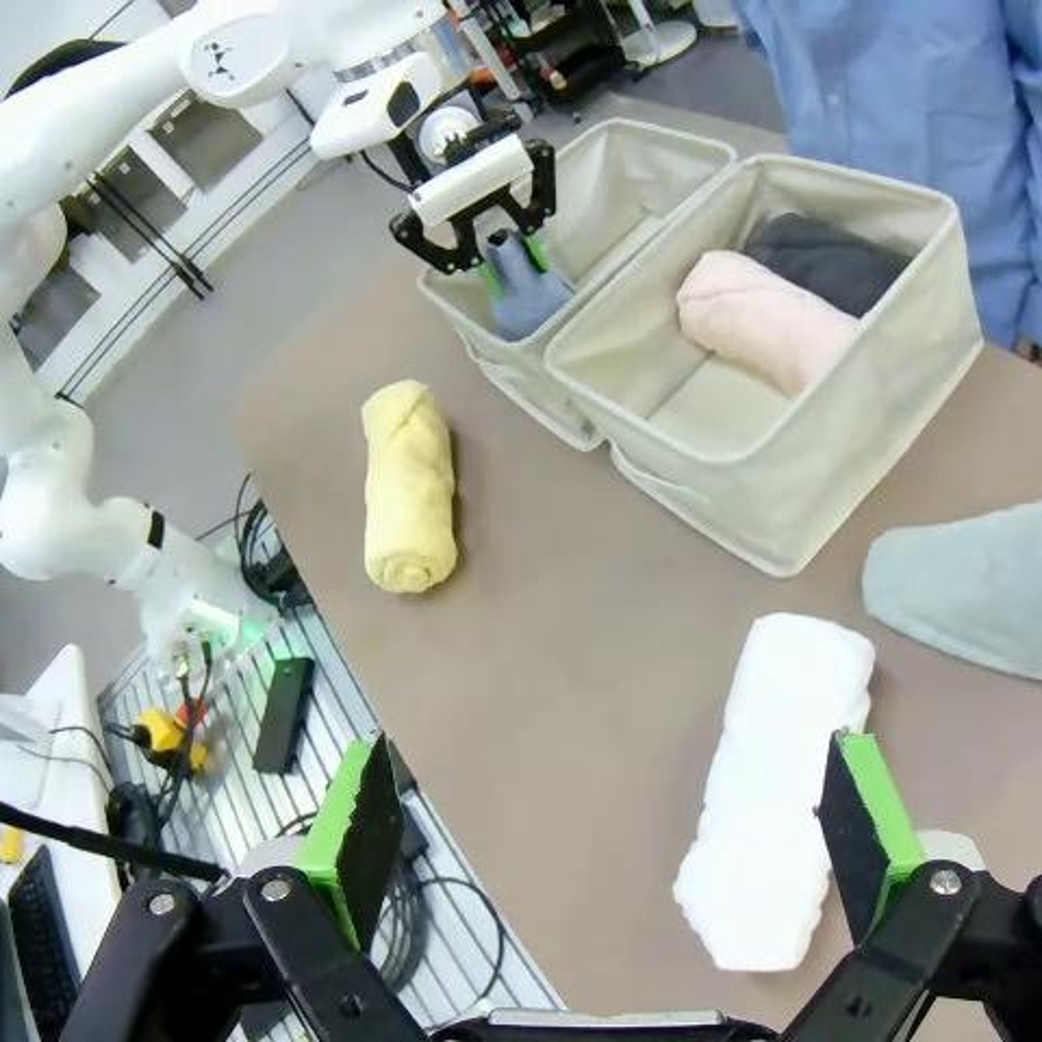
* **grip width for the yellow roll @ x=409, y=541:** 82 mm
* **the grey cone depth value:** 378 mm
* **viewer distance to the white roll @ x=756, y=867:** 417 mm
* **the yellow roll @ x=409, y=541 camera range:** 664 mm
